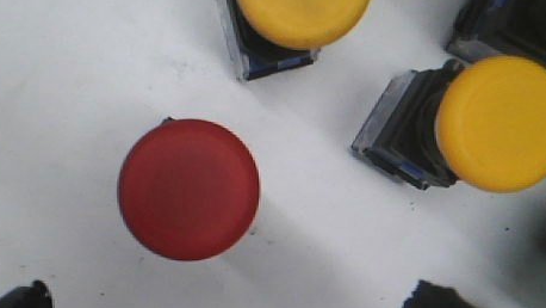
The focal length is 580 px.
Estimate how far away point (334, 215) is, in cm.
23.7
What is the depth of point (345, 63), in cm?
23.4
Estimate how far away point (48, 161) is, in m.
0.223
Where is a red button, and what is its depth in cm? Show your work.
Location: (188, 178)
Endpoints: (118, 189), (259, 189)
Apparent size = 259 - 118 = 141 px
Actual size ≈ 3.8 cm
Depth = focal length * actual size / apparent size = 580 * 3.8 / 141 = 15.6 cm
